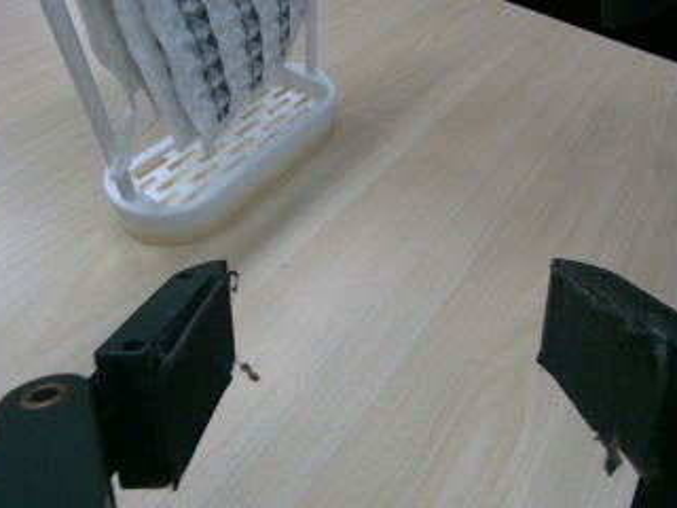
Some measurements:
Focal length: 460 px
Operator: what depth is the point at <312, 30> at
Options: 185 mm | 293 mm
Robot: 293 mm
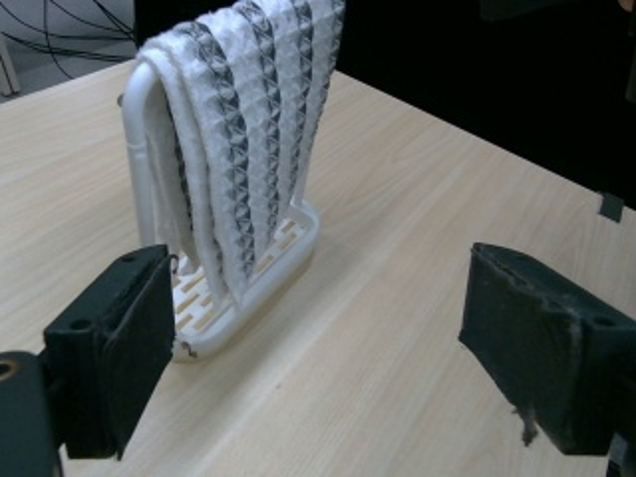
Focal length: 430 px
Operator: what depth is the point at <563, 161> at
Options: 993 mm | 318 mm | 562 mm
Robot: 993 mm
